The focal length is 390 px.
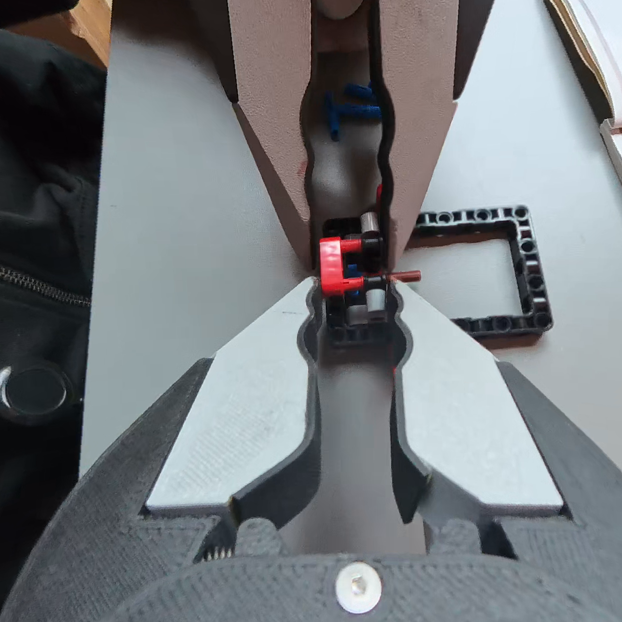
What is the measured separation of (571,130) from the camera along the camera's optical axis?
0.171m

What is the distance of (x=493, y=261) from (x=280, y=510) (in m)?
0.135

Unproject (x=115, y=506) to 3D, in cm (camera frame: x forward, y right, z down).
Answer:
(6.6, -3.1, 3.2)

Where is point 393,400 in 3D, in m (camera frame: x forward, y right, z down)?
(0.083, 0.019, 0.020)

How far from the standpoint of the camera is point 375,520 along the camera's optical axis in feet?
0.453

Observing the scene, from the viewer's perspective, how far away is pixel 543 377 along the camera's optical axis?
5.54 inches

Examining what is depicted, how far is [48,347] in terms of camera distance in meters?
0.213

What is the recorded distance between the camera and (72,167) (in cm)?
25.2

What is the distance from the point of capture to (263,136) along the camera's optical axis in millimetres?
133

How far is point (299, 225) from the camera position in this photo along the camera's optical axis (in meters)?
0.146

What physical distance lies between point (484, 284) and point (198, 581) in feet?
0.477

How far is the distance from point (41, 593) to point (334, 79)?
0.732ft

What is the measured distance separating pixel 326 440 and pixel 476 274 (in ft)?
0.305

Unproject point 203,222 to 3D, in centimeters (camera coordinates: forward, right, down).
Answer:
(19.3, -4.9, -4.2)

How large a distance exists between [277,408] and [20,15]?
408mm

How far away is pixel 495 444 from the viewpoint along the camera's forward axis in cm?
7.0

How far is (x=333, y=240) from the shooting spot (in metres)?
0.147

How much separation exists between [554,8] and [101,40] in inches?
38.31
